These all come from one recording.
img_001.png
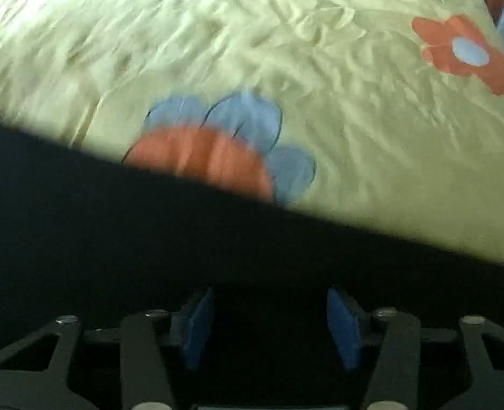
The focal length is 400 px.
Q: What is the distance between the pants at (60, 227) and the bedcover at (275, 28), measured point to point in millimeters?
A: 212 mm.
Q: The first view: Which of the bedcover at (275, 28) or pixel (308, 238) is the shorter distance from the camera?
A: Pixel (308, 238).
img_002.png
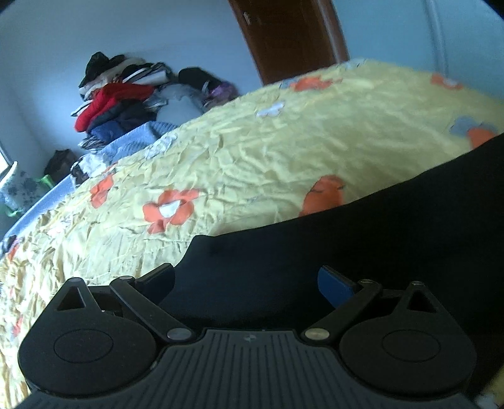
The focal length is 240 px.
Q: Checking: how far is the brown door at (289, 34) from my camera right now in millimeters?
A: 1832 mm.
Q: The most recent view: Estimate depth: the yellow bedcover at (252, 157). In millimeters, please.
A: 329 mm.
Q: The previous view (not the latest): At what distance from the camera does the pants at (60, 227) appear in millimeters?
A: 183 mm.
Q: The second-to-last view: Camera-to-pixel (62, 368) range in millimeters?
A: 67 mm.
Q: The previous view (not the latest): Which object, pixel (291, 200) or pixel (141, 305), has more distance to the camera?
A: Pixel (291, 200).
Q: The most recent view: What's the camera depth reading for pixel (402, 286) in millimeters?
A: 129 mm.
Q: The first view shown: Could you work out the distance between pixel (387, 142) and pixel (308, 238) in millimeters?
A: 82 mm.
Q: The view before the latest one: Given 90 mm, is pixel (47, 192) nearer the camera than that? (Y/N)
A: N.
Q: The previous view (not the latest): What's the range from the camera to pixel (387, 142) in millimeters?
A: 218 mm.
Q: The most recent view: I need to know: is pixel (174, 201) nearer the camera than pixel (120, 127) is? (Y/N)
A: Y.
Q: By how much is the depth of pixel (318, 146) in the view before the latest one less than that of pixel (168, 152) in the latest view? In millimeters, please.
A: 263 mm.
